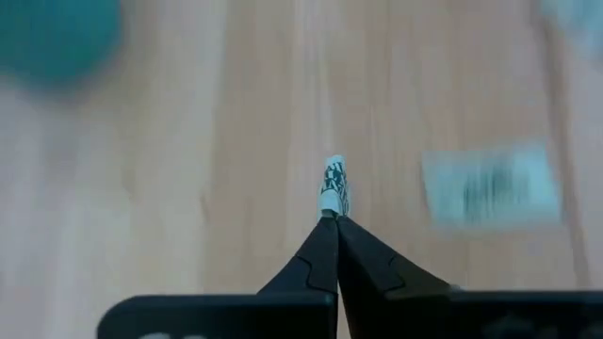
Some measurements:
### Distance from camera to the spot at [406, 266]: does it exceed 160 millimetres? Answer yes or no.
No

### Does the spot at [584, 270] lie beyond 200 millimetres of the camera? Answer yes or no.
No

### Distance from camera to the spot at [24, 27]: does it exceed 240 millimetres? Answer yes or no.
No

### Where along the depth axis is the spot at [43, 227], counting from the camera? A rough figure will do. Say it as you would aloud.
One hundred eighty-seven millimetres

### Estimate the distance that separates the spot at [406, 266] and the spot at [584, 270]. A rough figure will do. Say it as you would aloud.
One hundred thirty-four millimetres

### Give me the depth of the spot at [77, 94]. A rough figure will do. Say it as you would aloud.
Two hundred six millimetres

